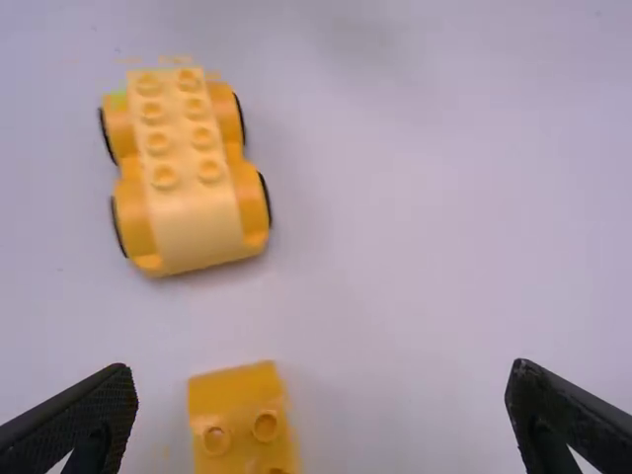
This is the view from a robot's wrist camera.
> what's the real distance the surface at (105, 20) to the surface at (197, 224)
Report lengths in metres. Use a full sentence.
Taking depth into account, the surface at (105, 20) and the surface at (197, 224) are 0.171 metres apart.
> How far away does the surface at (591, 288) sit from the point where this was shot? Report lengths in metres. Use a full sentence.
The distance between the lens and the surface at (591, 288) is 0.200 metres.
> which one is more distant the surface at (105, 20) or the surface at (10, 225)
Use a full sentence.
Given the surface at (105, 20) and the surface at (10, 225), the farther one from the lens is the surface at (105, 20).
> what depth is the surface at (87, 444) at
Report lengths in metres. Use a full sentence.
From the lens, the surface at (87, 444) is about 0.082 metres away.
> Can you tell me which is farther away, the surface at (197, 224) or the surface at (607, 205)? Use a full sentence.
As for the surface at (197, 224) and the surface at (607, 205), the farther away is the surface at (607, 205).
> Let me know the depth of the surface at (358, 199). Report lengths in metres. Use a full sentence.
The surface at (358, 199) sits 0.199 metres from the camera.
